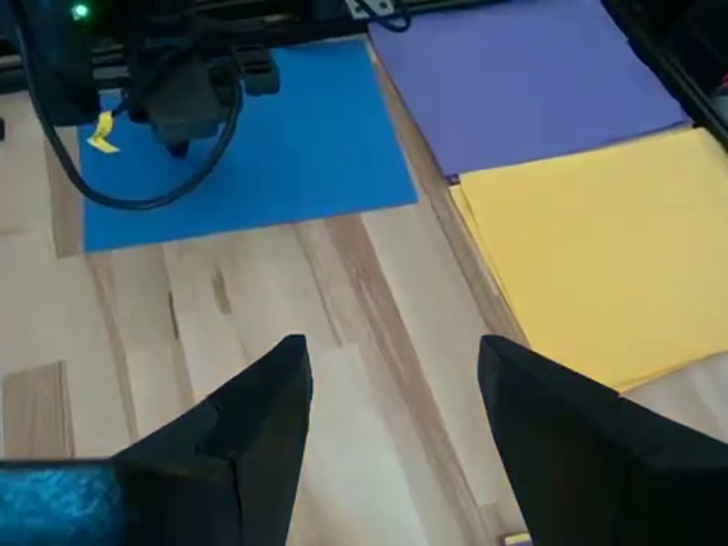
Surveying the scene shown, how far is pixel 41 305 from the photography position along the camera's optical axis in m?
0.399

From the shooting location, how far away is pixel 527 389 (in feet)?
0.272

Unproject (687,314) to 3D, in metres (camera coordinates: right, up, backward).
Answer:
(0.296, -0.038, -0.448)

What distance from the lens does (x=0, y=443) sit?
34.8 centimetres

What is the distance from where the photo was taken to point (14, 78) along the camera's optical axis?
0.492 meters

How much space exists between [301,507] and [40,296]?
0.899 ft

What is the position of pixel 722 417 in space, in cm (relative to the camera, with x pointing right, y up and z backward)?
(30.1, -12.2, -41.1)

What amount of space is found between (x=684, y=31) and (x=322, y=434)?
6.520ft

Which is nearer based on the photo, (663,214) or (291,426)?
(291,426)

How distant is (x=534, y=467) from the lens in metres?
0.081

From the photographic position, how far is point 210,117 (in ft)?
1.173

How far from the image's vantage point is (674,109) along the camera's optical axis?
56.7 centimetres

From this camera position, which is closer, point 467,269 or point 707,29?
point 467,269

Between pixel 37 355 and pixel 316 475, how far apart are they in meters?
0.238

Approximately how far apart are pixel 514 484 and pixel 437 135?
0.469 meters

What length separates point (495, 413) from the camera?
0.096m
